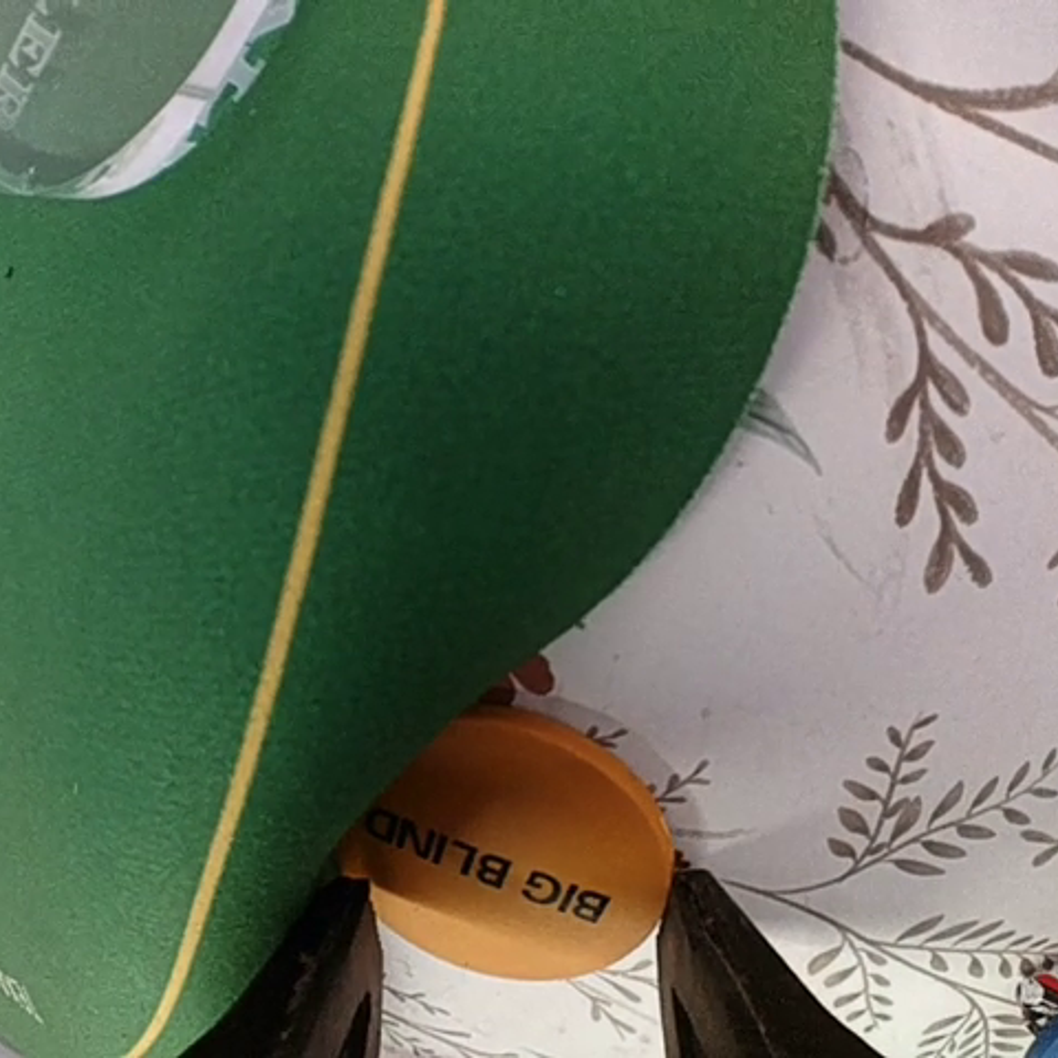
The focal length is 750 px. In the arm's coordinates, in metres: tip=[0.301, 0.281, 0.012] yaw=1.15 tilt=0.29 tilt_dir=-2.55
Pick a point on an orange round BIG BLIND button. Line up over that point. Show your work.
Orange round BIG BLIND button: pixel (516, 854)
Where the gripper would land: (518, 908)
Error right in the image ≈ 0.000 m
Error up in the image ≈ 0.010 m
Image right, in the arm's axes = (cos(yaw), sin(yaw)) = (cos(1.15), sin(1.15)) = (0.408, 0.913)
Image up, in the arm's axes = (-sin(yaw), cos(yaw)) = (-0.913, 0.408)
Move = error right * image right + error up * image up = 0.000 * (0.408, 0.913) + 0.010 * (-0.913, 0.408) = (-0.009, 0.004) m
Target = tip + move = (0.301, 0.281) + (-0.009, 0.004) = (0.292, 0.285) m
Length of the move = sqrt((-0.009)^2 + 0.004^2) = 0.010 m
Lined up before the move (within 0.02 m)? 0.010 < 0.02, so yes
